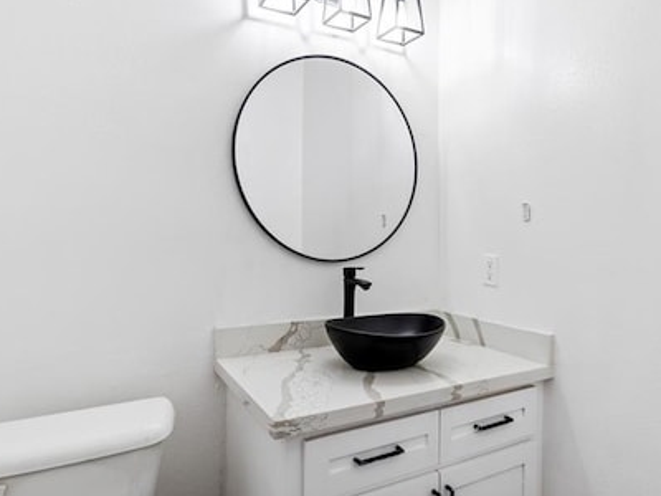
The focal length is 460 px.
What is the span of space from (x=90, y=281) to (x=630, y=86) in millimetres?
1631

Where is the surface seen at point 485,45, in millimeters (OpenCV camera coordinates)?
(584, -762, 1728)

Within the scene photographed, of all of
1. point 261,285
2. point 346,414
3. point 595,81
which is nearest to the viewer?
point 346,414

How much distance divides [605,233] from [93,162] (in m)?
1.51

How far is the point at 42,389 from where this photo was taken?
1331 mm

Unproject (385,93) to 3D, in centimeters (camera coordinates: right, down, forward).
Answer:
(22, -62, 185)

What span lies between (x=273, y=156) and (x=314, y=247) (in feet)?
1.17

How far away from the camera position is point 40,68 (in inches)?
52.4

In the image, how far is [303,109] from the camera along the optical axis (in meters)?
1.69

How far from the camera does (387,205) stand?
6.04ft

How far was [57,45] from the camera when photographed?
135 cm

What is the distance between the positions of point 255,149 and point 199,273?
18.2 inches

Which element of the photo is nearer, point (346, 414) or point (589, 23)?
point (346, 414)

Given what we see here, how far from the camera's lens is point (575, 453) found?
1.39m

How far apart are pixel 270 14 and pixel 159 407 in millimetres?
1336

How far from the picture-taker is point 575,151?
4.55ft

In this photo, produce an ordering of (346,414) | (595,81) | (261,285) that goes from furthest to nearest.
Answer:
(261,285) > (595,81) > (346,414)

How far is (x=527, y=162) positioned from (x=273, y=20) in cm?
102

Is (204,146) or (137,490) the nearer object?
(137,490)

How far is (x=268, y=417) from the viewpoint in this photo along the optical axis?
108 centimetres

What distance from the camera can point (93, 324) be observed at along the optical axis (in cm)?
139

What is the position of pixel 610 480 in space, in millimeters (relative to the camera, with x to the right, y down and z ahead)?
(805, 666, 1290)

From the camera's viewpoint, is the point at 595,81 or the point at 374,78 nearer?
the point at 595,81
